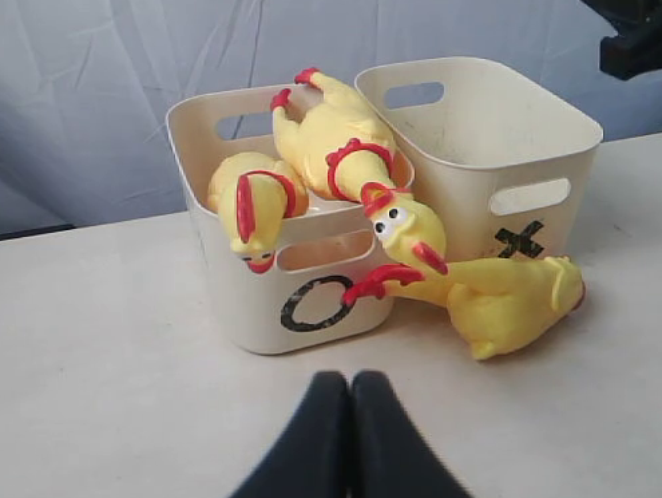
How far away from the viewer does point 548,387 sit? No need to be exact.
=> 21 inches
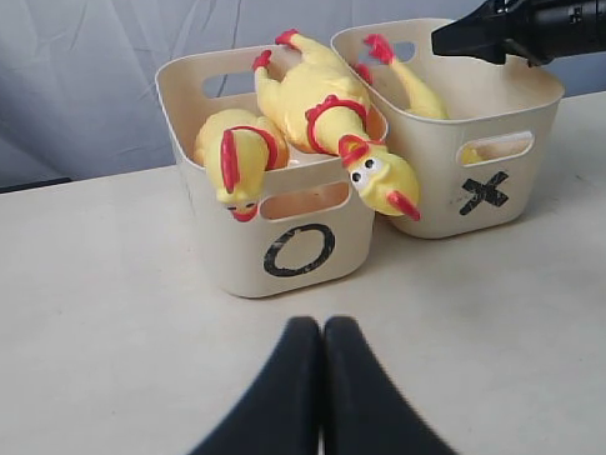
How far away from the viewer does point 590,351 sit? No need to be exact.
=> 20 inches
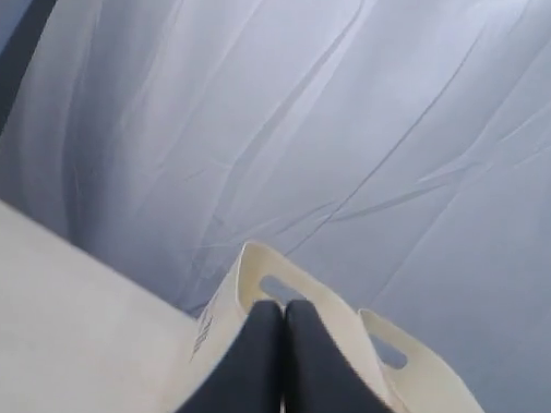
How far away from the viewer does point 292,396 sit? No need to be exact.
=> 4 inches
